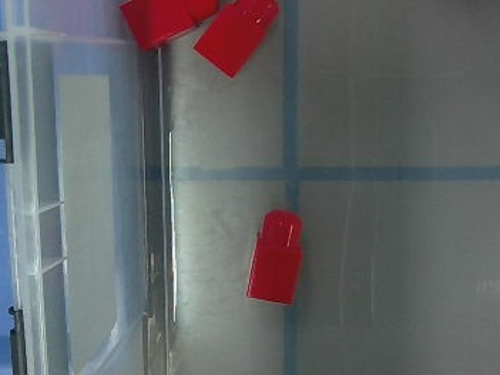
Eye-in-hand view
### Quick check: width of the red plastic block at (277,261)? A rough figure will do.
Approximately 3 cm.

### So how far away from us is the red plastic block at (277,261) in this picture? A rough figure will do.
Approximately 44 cm.

